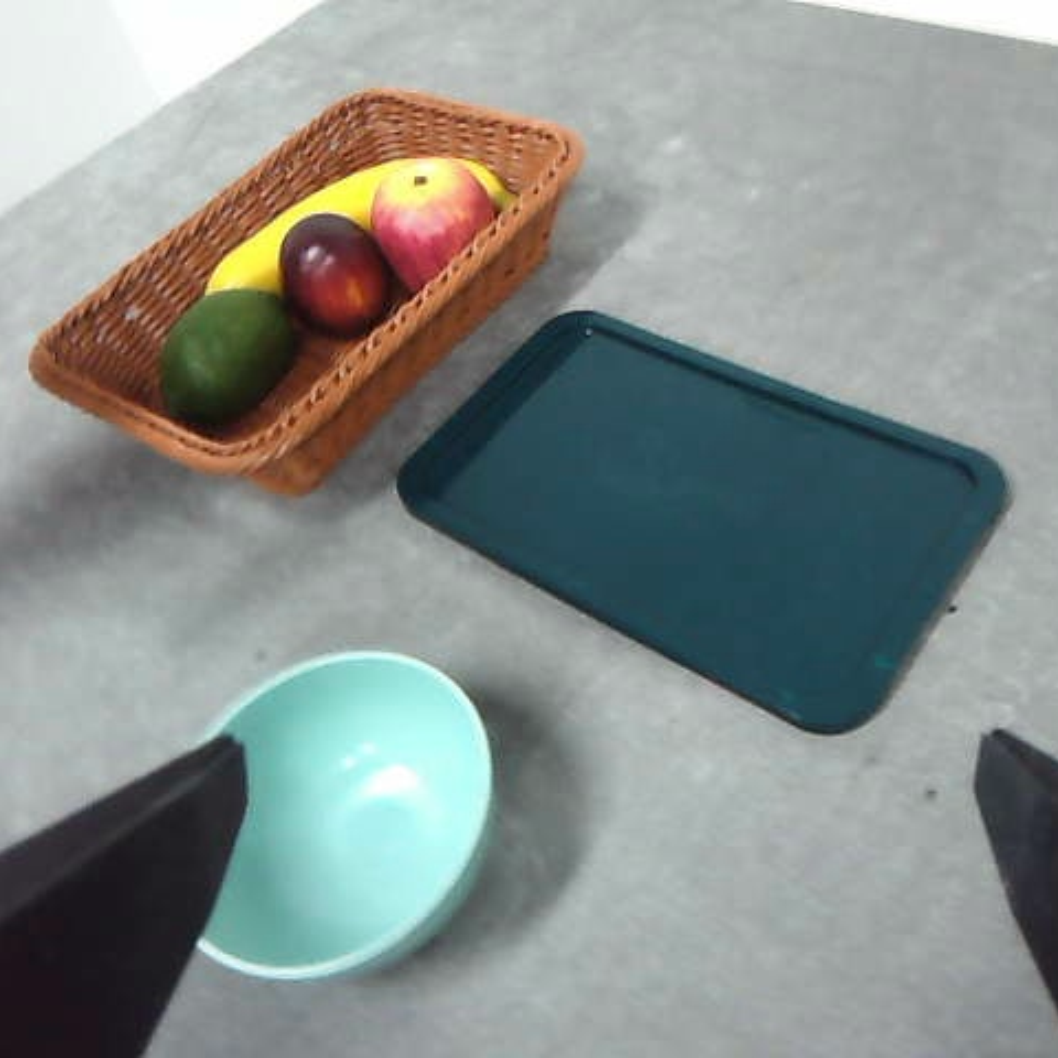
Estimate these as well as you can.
is the red apple over 4.4 cm wide
Return a boolean. -> True
What's the camera depth reading for the avocado? Answer in a sentence. -> The avocado sits 51.6 cm from the camera.
what depth is the dark maroon fruit at
Answer in a sentence. -> The camera is separated from the dark maroon fruit by 53.3 cm.
Which is the more distant of the dark green tray and the teal bowl? Answer in a sentence. -> Comparing the teal bowl and the dark green tray, the more distant object is the dark green tray.
